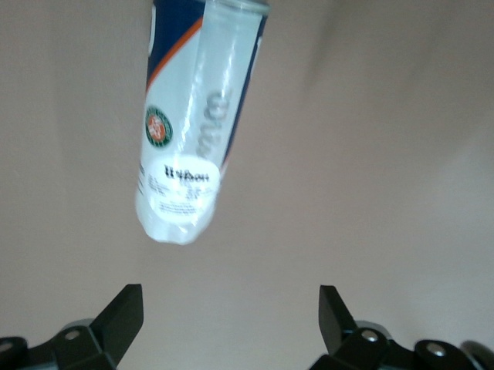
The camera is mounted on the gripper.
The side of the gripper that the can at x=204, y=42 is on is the left.
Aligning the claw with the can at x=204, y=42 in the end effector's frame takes 16 millimeters to the left and 146 millimeters up.
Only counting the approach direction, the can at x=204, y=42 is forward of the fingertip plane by 22 millimeters.
